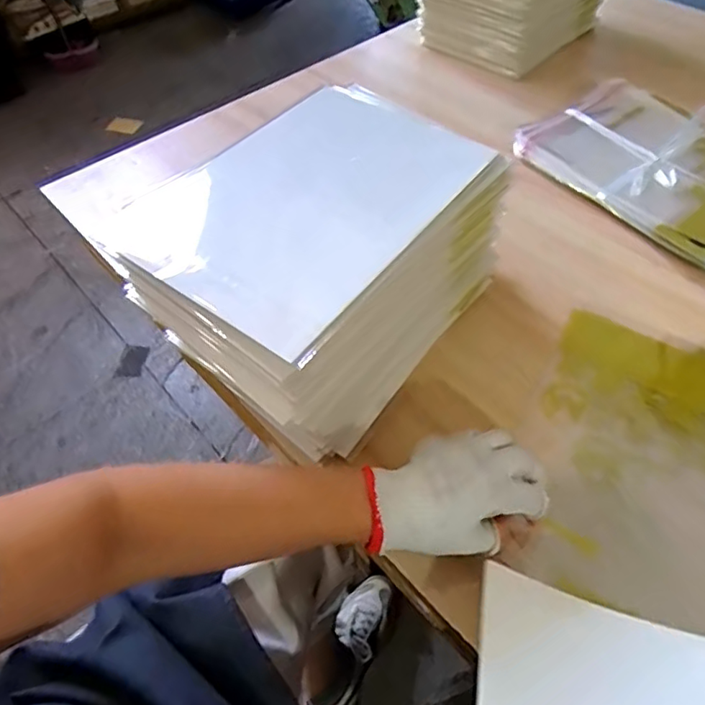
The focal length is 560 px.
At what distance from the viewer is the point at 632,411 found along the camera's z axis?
1.797 feet

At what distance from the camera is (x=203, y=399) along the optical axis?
5.017 ft

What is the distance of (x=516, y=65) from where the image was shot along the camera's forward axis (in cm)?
84.9

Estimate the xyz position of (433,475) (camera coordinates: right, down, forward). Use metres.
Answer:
(0.063, 0.093, 0.439)

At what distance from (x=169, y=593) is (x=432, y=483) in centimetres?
26.0

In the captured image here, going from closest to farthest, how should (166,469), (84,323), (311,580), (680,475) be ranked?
(166,469) < (680,475) < (311,580) < (84,323)

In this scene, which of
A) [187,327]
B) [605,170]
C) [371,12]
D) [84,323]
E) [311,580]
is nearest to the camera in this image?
[187,327]

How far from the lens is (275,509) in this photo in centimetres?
40.2

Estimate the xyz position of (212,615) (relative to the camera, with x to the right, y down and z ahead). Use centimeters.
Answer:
(-11.7, 22.0, 50.3)

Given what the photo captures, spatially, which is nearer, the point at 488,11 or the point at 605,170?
the point at 605,170

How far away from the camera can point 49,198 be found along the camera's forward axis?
0.758 meters

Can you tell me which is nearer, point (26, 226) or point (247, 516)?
point (247, 516)

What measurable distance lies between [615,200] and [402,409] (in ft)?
1.325

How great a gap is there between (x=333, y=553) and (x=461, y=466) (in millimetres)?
232

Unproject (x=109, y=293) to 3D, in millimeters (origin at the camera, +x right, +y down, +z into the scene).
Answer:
(-713, -178, 1678)

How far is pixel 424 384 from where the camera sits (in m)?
0.570

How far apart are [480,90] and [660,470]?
66.6cm

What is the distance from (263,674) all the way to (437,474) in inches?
9.06

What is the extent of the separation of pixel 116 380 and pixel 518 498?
1.319 metres

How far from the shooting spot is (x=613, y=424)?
1.777 feet

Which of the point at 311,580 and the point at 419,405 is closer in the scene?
the point at 419,405

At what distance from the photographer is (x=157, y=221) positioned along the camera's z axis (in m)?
0.823

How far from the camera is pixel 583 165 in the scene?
711 millimetres
